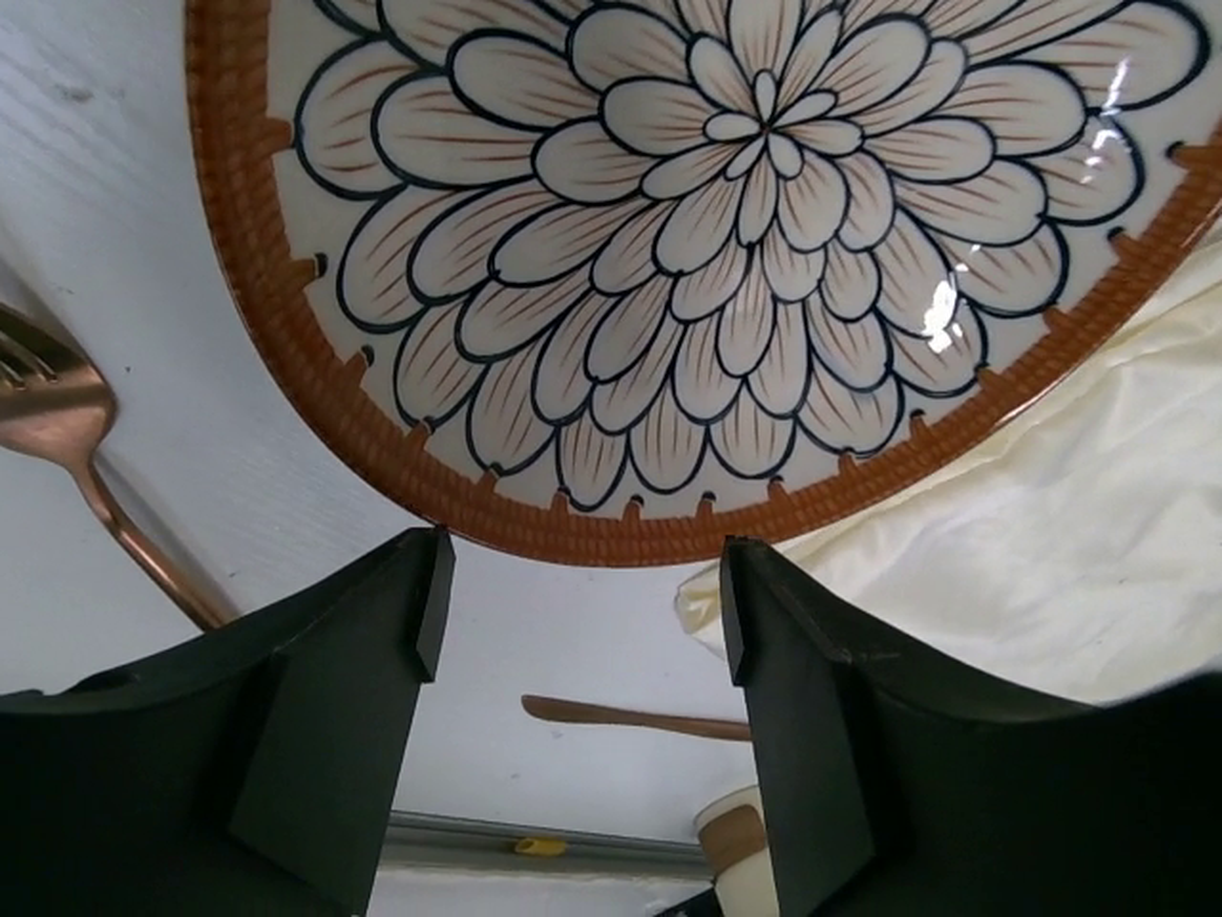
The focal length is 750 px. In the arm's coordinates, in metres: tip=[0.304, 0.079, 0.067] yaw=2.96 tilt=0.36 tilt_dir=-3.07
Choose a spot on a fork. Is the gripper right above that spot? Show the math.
Fork: pixel (58, 402)
Spot straight below the gripper: (537, 442)
Offset right in the image ≈ -0.093 m
Offset up in the image ≈ 0.020 m
Image right, in the arm's axes = (cos(yaw), sin(yaw)) = (cos(2.96), sin(2.96)) = (-0.984, 0.181)
Image up, in the arm's axes = (-sin(yaw), cos(yaw)) = (-0.181, -0.984)
Move = offset right × image right + offset up × image up = -0.093 × (-0.984, 0.181) + 0.020 × (-0.181, -0.984) = (0.088, -0.037) m
Target = tip + move = (0.304, 0.079) + (0.088, -0.037) = (0.392, 0.042) m
Distance to move = √(0.088² + (-0.037)²) = 0.095 m
Lined up (within 0.02 m)? 0.095 ≥ 0.02, so no
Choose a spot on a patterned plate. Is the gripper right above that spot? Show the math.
Patterned plate: pixel (631, 281)
Spot straight below the gripper: (537, 442)
Offset right in the image ≈ 0.027 m
Offset up in the image ≈ 0.028 m
Image right, in the arm's axes = (cos(yaw), sin(yaw)) = (cos(2.96), sin(2.96)) = (-0.984, 0.181)
Image up, in the arm's axes = (-sin(yaw), cos(yaw)) = (-0.181, -0.984)
Move = offset right × image right + offset up × image up = 0.027 × (-0.984, 0.181) + 0.028 × (-0.181, -0.984) = (-0.032, -0.023) m
Target = tip + move = (0.304, 0.079) + (-0.032, -0.023) = (0.272, 0.056) m
Distance to move = √((-0.032)² + (-0.023)²) = 0.039 m
Lined up (within 0.02 m)? 0.039 ≥ 0.02, so no
